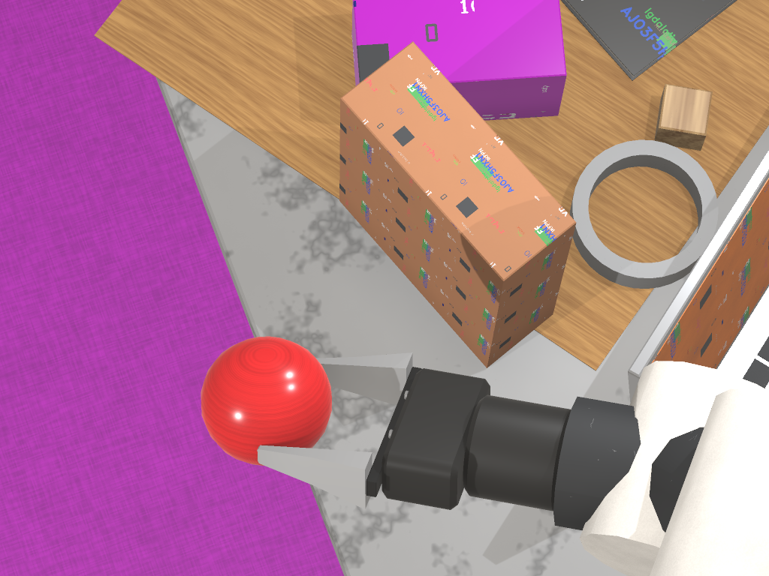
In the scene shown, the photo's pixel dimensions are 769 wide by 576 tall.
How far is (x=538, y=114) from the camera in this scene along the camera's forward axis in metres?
1.995

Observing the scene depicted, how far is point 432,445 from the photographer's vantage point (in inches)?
62.87

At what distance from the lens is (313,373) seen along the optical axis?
5.333ft

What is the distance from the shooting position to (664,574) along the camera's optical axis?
1.440 meters

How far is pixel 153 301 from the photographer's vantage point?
2.627m

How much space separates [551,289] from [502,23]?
0.185 meters

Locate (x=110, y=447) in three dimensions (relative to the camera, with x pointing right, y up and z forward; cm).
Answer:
(-24.1, -14.0, 258.7)

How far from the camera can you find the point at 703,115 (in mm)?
1969

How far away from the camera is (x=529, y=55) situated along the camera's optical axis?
1930 mm

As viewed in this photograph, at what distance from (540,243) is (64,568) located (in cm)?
91.4

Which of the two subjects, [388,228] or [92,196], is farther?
[92,196]

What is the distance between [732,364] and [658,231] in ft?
0.349

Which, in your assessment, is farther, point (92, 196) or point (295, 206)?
point (92, 196)

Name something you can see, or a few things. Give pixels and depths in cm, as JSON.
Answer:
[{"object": "block", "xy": [683, 117], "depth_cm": 196.8}]

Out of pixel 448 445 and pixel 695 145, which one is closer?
pixel 448 445

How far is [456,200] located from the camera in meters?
1.773

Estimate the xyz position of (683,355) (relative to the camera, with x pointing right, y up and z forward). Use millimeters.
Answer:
(184, -42, 1810)

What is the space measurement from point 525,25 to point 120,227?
0.792m
